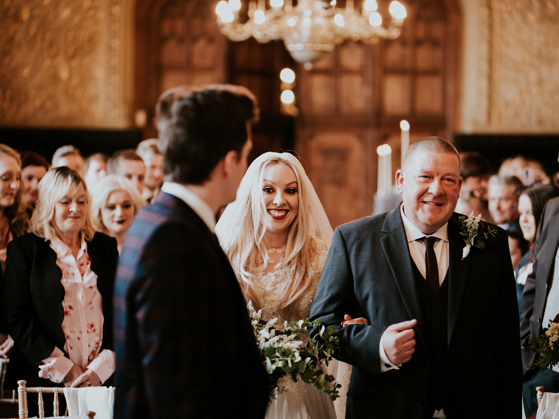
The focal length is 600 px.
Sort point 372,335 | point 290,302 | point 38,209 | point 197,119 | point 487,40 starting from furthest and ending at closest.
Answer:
point 487,40 > point 38,209 > point 290,302 > point 372,335 > point 197,119

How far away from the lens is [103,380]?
3368 millimetres

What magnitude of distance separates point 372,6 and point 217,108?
5.31m

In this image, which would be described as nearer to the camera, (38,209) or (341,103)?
(38,209)

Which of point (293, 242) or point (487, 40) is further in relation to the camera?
point (487, 40)

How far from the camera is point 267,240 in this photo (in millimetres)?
3250

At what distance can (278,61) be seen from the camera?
9.29 metres

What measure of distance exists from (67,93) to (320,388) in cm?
764

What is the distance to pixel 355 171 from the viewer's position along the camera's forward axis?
934 centimetres

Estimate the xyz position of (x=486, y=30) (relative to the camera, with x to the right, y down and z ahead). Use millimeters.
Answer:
(3039, -2630, 8731)

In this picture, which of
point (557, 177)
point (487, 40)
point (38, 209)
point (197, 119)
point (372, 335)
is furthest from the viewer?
point (487, 40)

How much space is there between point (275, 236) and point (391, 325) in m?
1.11

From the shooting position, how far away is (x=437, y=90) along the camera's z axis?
359 inches

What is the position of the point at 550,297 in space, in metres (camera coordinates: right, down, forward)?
(1.56, 0.50, 3.41)

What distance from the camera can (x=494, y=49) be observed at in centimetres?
878

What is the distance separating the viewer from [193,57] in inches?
358

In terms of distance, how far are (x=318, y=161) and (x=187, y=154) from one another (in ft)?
25.5

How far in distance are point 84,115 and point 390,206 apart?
511 centimetres

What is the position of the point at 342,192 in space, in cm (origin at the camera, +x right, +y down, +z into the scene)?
(98, -26, 929)

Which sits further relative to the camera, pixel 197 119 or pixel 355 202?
pixel 355 202

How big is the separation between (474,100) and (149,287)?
26.9ft

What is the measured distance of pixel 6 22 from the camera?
337 inches

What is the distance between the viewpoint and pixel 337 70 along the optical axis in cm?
911
